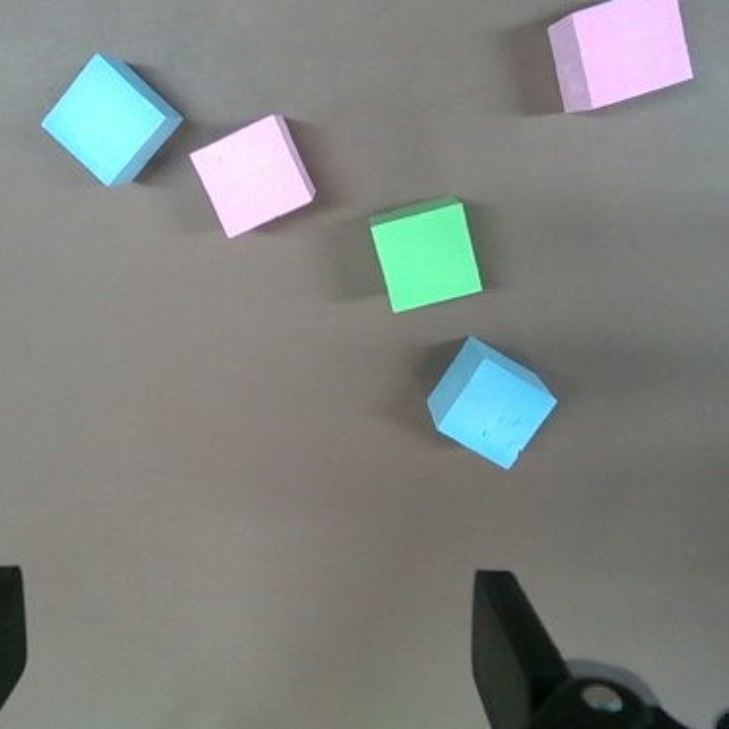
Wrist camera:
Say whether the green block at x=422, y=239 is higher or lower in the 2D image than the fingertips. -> higher
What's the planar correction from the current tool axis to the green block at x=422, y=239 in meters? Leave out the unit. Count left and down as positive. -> (-0.092, -0.089)
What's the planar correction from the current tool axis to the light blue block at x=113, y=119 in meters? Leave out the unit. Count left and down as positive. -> (0.108, -0.166)
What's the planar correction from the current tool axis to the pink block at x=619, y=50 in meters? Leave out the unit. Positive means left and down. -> (-0.208, -0.203)
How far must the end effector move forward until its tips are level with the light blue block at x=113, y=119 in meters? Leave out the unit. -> 0.343
